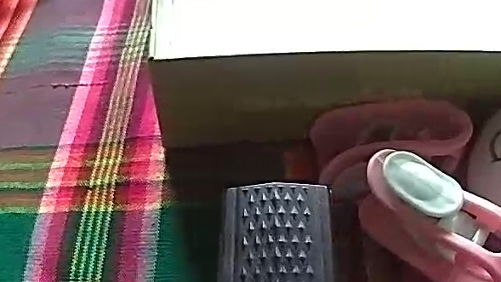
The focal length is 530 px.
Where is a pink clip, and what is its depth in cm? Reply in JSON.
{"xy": [424, 238], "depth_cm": 12.9}
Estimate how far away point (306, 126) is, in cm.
16.1
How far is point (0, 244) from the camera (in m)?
0.141
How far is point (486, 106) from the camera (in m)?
0.163
